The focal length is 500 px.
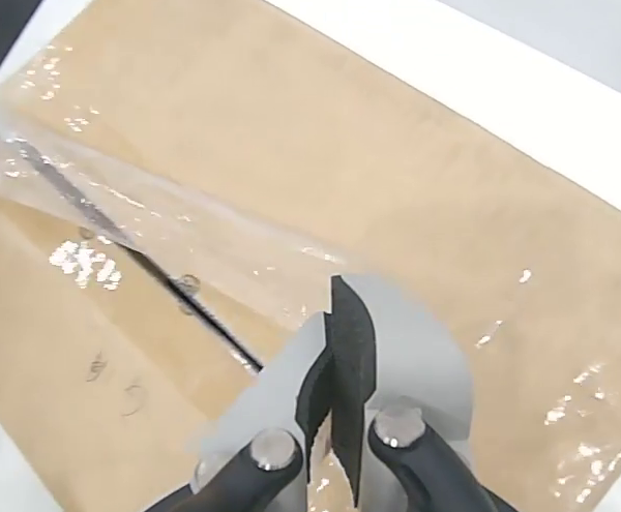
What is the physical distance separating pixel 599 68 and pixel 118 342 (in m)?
1.02

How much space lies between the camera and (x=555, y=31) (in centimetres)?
96.8

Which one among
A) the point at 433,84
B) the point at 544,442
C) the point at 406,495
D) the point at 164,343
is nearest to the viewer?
the point at 406,495

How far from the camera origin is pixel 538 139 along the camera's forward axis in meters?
0.33

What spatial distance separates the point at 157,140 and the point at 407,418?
0.667 ft

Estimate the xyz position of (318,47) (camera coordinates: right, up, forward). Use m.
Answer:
(0.002, 0.089, 0.224)

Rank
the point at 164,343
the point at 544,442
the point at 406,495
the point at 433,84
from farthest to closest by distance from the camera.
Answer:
the point at 433,84
the point at 164,343
the point at 544,442
the point at 406,495

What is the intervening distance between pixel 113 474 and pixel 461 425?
18.9 cm

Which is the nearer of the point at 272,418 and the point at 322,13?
the point at 272,418

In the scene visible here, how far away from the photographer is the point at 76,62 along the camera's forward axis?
0.893 ft

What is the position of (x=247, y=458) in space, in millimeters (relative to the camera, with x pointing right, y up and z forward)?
(-11, -34, 80)

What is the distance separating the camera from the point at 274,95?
0.23 m

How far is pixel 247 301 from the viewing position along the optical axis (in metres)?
0.21

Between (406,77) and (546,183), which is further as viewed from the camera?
(406,77)

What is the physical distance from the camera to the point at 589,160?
12.52 inches

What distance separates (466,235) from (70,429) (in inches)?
7.66

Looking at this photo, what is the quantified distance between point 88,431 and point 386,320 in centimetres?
18.9

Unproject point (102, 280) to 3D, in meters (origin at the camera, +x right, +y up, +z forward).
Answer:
(-0.099, -0.014, 0.243)

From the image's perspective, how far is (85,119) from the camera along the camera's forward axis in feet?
0.86

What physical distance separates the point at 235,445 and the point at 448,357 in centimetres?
4.1

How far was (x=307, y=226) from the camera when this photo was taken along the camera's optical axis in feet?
0.68

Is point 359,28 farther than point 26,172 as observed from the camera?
Yes

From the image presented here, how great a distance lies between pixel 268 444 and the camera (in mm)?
82
